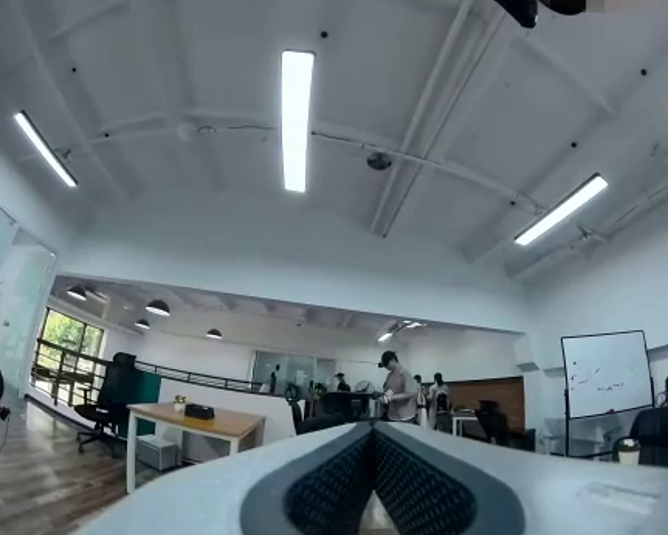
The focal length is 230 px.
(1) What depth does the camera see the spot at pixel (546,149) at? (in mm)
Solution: Close to 1819 mm.
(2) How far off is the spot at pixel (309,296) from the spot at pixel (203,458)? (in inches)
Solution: Somewhere around 89.9 in.
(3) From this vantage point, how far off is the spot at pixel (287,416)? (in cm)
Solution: Looks like 220.0 cm.
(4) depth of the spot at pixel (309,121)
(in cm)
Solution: Depth: 161.7 cm.
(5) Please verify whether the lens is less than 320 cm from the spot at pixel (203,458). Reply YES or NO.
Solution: YES
